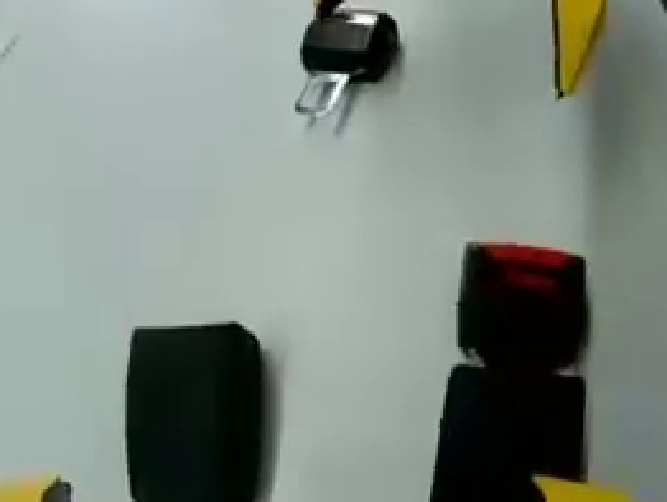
(1) What's the camera-distance offset of the spot at pixel column 294, row 233 beyond the spot at pixel column 375, row 472?
(A) 0.059 m (B) 0.030 m
Solution: A
(2) Is the camera more than 0.1 m away from the spot at pixel column 210, row 95?
(A) No (B) Yes
Solution: B
(3) Please tell me whether the spot at pixel column 652, row 100 or the spot at pixel column 59, row 380 is farther from the camera.
(A) the spot at pixel column 59, row 380 (B) the spot at pixel column 652, row 100
Solution: B
(4) Measure the straight-line distance from the spot at pixel column 210, row 95 to the spot at pixel column 151, row 309.
(A) 0.139 m (B) 0.099 m
Solution: A
(5) What's the 3D distance the spot at pixel column 652, row 100 to the spot at pixel column 59, row 380?
(A) 0.344 m (B) 0.219 m (C) 0.849 m (D) 0.540 m
Solution: A
(6) I want to know how far the spot at pixel column 663, row 225 is from the camera.
(A) 0.061 m (B) 0.221 m (C) 0.419 m (D) 0.116 m
Solution: B
